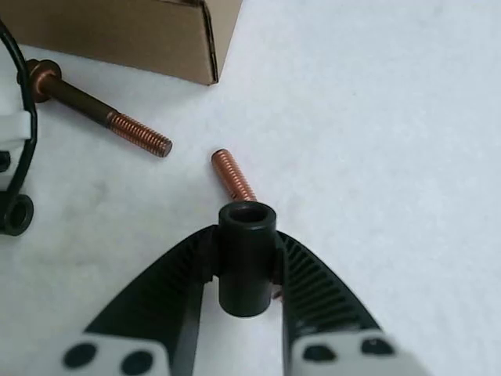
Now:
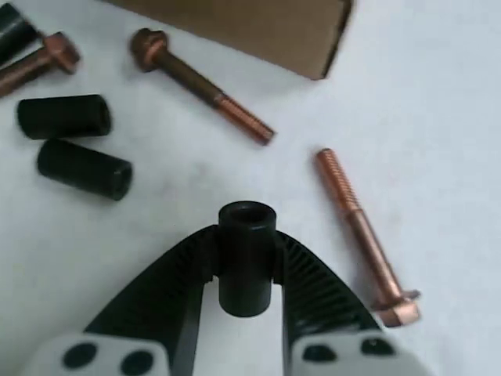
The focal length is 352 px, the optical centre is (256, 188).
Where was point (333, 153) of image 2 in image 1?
[228, 152]
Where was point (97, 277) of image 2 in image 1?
[9, 313]
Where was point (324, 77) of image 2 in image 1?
[216, 81]
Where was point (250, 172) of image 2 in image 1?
[152, 185]
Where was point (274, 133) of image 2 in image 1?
[169, 142]
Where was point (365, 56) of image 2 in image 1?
[254, 55]
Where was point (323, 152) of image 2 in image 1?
[218, 153]
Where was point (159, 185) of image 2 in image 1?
[61, 212]
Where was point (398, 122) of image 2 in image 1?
[291, 114]
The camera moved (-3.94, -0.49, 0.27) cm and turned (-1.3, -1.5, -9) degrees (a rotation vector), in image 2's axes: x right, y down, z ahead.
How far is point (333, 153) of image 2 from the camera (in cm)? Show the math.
In image 1: (228, 152)
Lens distortion: small
Corrected for the turn = (228, 152) rotated by (1.3, 1.5, 9) degrees = (244, 141)
Shift in x = 244 - 333 = -89 px
Pixels from centre = 244 - 256 = -12 px
Depth = (focal length * move right - pixels from centre * move ahead) / shift = (352 * (-3.94) - (-12) * 0.27) / (-89) = (-1386.88 - (-3.24)) / (-89) = -1383.64 / (-89) = 15.5 cm
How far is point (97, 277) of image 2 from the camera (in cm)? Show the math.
In image 1: (9, 313)
Lens distortion: small
Corrected for the turn = (9, 313) rotated by (1.3, 1.5, 9) degrees = (9, 264)
Shift in x = 9 - 97 = -88 px
Pixels from centre = 9 - 256 = -247 px
Depth = (focal length * move right - pixels from centre * move ahead) / shift = (352 * (-3.94) - (-247) * 0.27) / (-88) = (-1386.88 - (-66.69)) / (-88) = -1320.19 / (-88) = 15.0 cm
